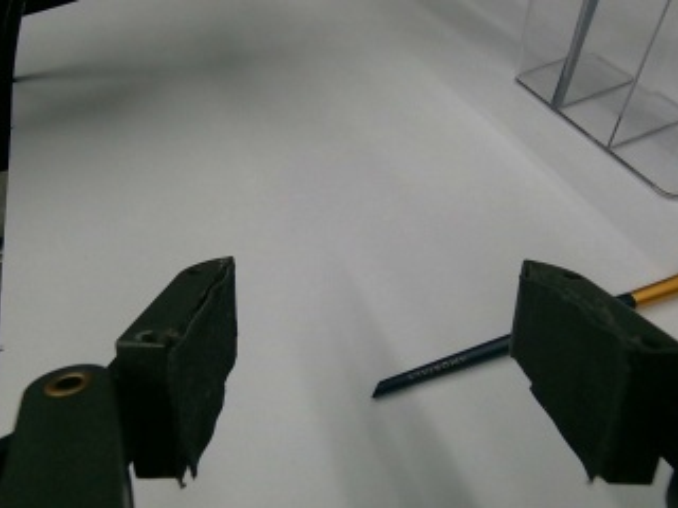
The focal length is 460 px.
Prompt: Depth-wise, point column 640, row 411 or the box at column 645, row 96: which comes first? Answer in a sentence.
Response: Weighing point column 640, row 411 against the box at column 645, row 96 for camera distance, the nearer is point column 640, row 411.

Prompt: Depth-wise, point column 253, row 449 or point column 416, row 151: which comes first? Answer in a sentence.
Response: Weighing point column 253, row 449 against point column 416, row 151 for camera distance, the nearer is point column 253, row 449.

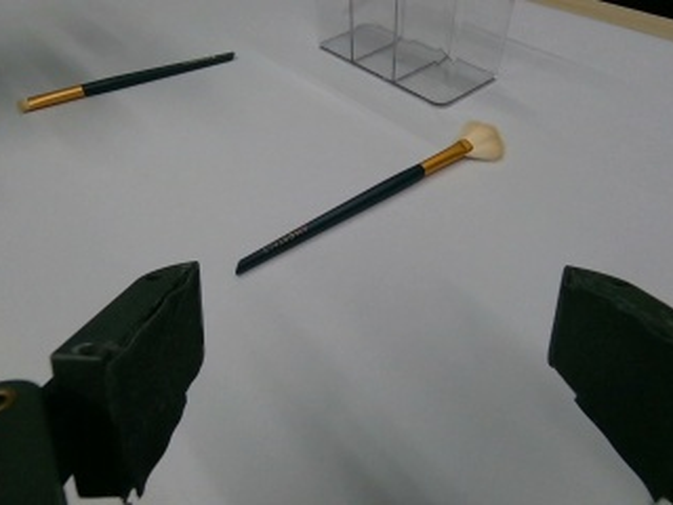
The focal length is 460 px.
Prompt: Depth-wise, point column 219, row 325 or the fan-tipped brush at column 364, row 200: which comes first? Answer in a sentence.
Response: Weighing point column 219, row 325 against the fan-tipped brush at column 364, row 200 for camera distance, the nearer is point column 219, row 325.

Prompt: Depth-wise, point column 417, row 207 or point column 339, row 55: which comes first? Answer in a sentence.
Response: Weighing point column 417, row 207 against point column 339, row 55 for camera distance, the nearer is point column 417, row 207.

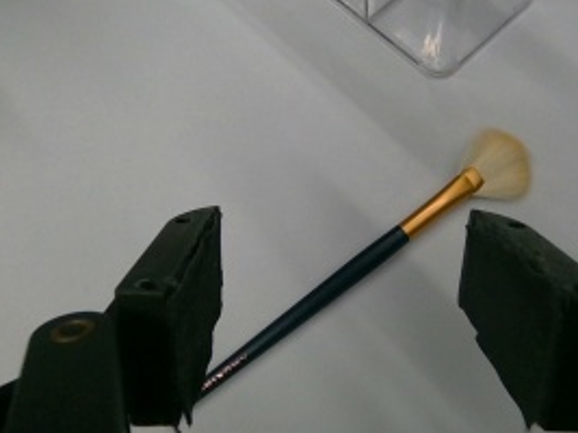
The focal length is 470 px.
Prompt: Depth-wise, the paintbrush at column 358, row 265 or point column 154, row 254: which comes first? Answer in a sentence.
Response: Weighing the paintbrush at column 358, row 265 against point column 154, row 254 for camera distance, the nearer is point column 154, row 254.

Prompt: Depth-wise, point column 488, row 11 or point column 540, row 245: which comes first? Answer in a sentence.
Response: Weighing point column 488, row 11 against point column 540, row 245 for camera distance, the nearer is point column 540, row 245.

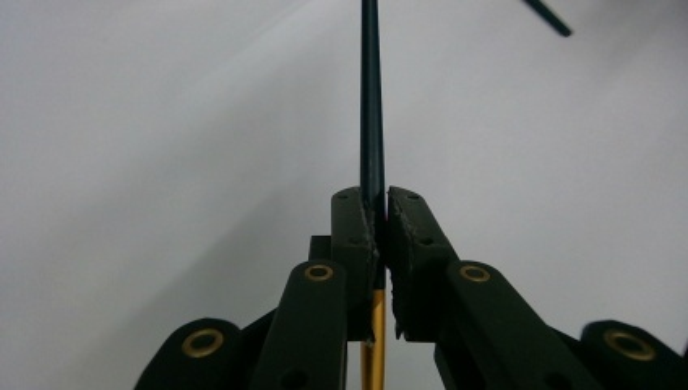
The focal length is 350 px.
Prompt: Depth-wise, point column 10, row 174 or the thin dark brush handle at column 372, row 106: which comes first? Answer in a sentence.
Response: Weighing point column 10, row 174 against the thin dark brush handle at column 372, row 106 for camera distance, the nearer is the thin dark brush handle at column 372, row 106.

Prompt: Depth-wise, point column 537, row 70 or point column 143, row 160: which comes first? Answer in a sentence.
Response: Weighing point column 537, row 70 against point column 143, row 160 for camera distance, the nearer is point column 143, row 160.

